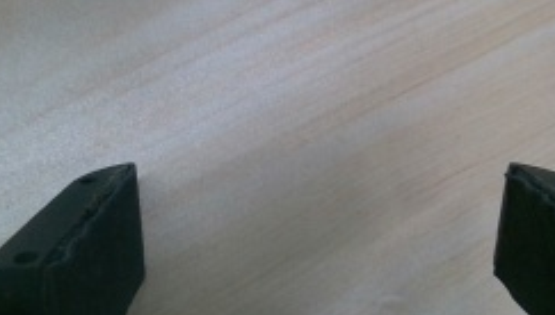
what's the real distance the surface at (473, 300) to the surface at (307, 279)
Report lengths in inches. No need to be exact.
Answer:
2
the depth at the surface at (227, 44), in inches? No need to be exact.
Answer:
5
How far away from the viewer does the surface at (457, 291) sit, in inches? No need to be exact.
Answer:
5
I'd like the distance from the camera to the surface at (473, 300). Report lengths in inches. No need to be exact.
Answer:
5
